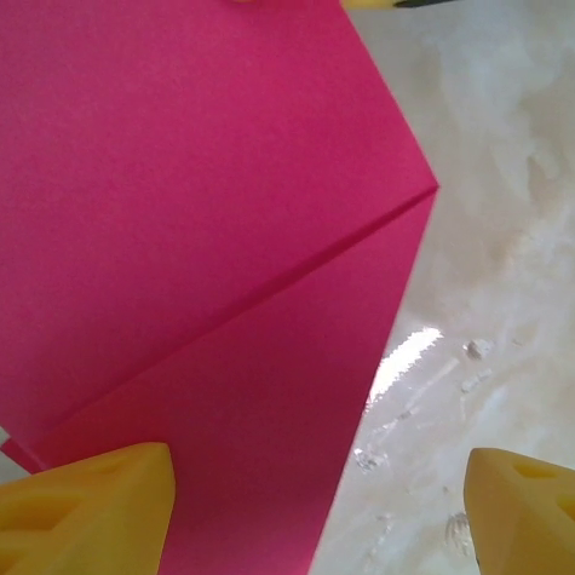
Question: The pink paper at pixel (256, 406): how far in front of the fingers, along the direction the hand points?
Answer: 1.3 cm

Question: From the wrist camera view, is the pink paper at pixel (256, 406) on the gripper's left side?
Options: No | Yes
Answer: Yes

